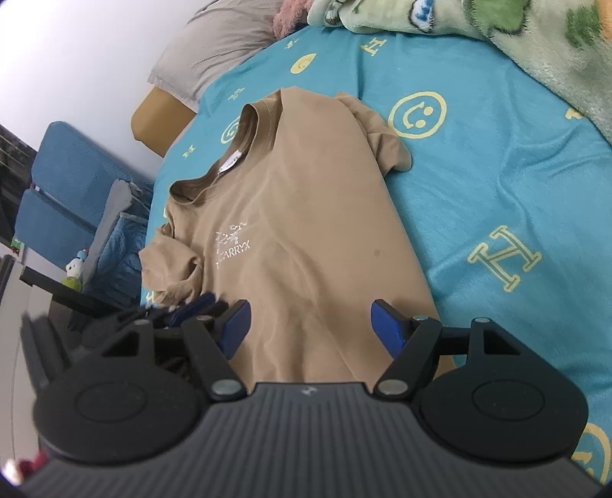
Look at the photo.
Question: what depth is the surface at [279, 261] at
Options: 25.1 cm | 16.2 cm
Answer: 25.1 cm

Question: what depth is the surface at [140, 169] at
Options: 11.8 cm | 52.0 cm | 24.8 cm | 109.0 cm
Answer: 109.0 cm

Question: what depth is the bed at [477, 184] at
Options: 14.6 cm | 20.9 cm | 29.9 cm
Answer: 20.9 cm

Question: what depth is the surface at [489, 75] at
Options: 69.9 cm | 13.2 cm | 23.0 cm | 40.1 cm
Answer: 23.0 cm

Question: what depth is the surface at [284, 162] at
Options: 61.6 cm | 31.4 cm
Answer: 31.4 cm

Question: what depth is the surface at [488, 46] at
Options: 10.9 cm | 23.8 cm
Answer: 23.8 cm

